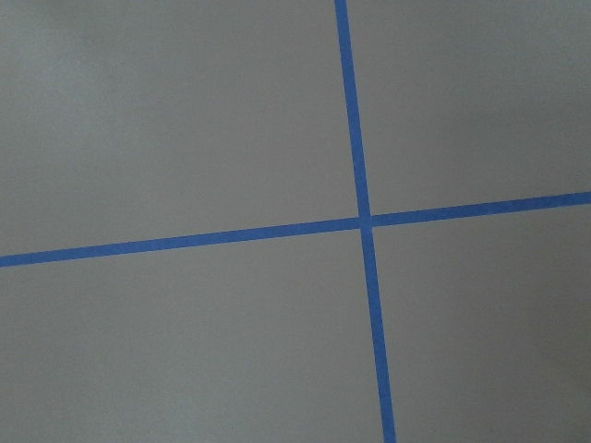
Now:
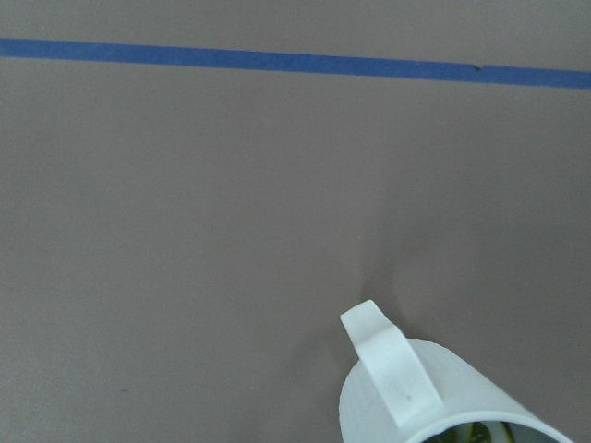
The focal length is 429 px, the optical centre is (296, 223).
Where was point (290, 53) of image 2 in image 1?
[562, 195]
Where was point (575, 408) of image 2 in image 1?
out of view
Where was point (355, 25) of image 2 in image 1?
out of view
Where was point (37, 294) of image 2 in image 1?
[421, 374]
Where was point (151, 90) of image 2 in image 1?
[474, 233]
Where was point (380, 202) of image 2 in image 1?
out of view
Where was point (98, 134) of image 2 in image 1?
[444, 266]
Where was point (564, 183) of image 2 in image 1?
out of view
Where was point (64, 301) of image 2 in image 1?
[439, 376]
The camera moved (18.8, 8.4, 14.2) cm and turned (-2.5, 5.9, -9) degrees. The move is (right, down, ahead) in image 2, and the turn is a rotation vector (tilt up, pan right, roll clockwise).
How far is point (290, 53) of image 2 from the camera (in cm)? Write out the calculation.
Same point in image 1: (562, 195)
Lens distortion: small
With the camera's turn undone = (562, 195) rotated by (2.5, -5.9, 9) degrees = (507, 215)
Shift in x = 507 − 290 = 217 px
Pixels from centre = 507 − 296 = 211 px
Depth = (focal length × move right − pixels from centre × move ahead) / shift = (429 × 18.8 − 211 × 14.2) / 217 = (8065.2 − 2996.2) / 217 = 5069 / 217 = 23.4 cm
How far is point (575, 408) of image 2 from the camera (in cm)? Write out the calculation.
Same point in image 1: out of view, so can't triangulate
Depth by eye ≈ 23.5 cm
